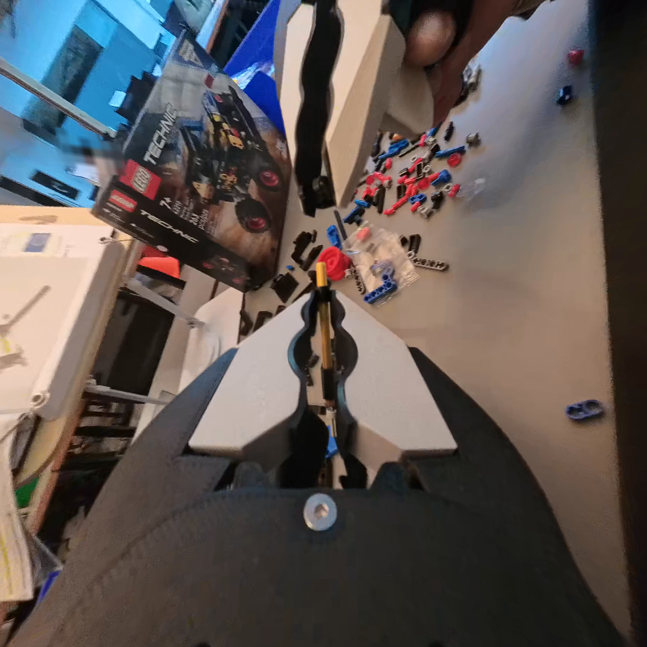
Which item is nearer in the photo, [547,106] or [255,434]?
[255,434]

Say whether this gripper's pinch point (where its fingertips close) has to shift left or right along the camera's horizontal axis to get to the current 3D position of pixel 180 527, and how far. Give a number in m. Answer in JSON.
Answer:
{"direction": "left", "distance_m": 0.025}

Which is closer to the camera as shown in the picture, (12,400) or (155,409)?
(12,400)

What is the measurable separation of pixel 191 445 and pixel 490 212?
0.241m

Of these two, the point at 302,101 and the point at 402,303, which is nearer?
the point at 302,101

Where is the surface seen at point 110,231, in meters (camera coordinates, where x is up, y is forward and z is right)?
(0.119, 0.352, -0.276)

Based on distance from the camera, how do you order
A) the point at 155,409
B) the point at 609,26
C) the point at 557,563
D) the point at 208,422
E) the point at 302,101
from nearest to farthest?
the point at 557,563
the point at 208,422
the point at 302,101
the point at 609,26
the point at 155,409

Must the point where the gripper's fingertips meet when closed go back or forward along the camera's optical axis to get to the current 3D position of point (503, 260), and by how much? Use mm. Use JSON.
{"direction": "forward", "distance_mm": 38}

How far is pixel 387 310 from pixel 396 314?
0.037ft

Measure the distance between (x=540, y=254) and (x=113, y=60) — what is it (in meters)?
7.597

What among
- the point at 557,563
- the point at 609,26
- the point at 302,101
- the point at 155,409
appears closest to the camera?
the point at 557,563

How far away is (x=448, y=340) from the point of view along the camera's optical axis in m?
0.199

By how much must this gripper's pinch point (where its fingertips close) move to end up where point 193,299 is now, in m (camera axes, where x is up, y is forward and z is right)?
(0.034, 0.417, -0.272)

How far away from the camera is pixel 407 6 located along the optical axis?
3.96 inches

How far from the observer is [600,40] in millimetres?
178

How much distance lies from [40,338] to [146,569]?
354 millimetres

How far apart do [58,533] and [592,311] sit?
6.748 feet

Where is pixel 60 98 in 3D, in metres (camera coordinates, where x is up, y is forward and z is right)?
(3.927, 4.739, -4.586)

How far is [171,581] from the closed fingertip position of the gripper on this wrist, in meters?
0.125

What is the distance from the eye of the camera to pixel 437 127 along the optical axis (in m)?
0.263

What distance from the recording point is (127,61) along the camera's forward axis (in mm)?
4878

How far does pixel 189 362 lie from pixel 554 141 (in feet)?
1.717

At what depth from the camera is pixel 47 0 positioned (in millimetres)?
4262

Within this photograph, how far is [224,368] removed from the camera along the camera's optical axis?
3.38 inches

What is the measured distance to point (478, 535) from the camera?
4.6 centimetres

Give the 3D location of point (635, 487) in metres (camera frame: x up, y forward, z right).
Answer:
(-0.070, 0.116, 0.133)

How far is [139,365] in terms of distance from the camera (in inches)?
50.95
